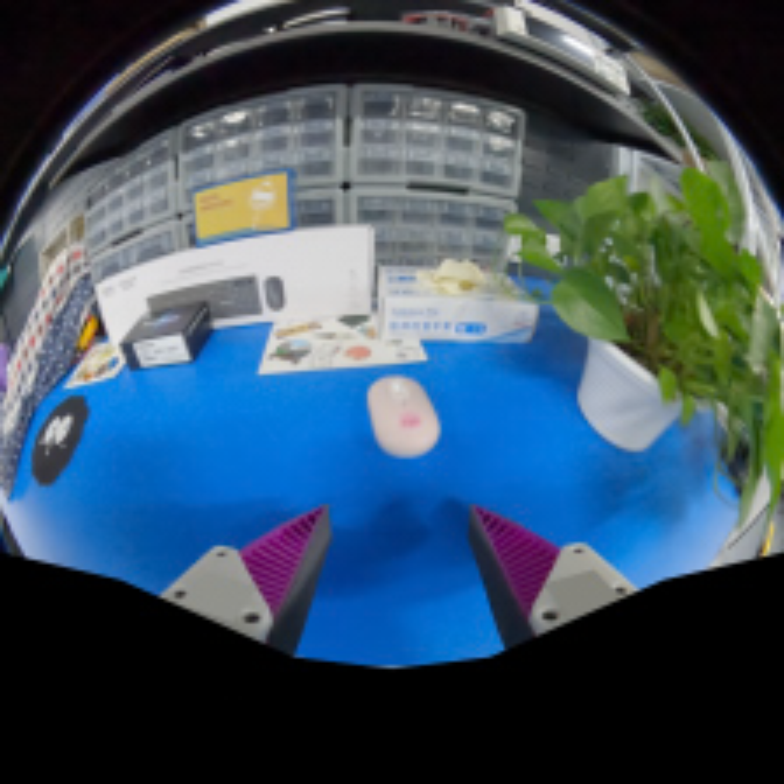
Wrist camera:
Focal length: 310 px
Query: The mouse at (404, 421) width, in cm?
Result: 5.7
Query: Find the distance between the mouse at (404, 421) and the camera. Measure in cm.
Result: 25.7
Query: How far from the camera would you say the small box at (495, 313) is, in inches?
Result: 15.5
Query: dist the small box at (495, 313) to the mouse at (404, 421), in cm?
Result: 22.9
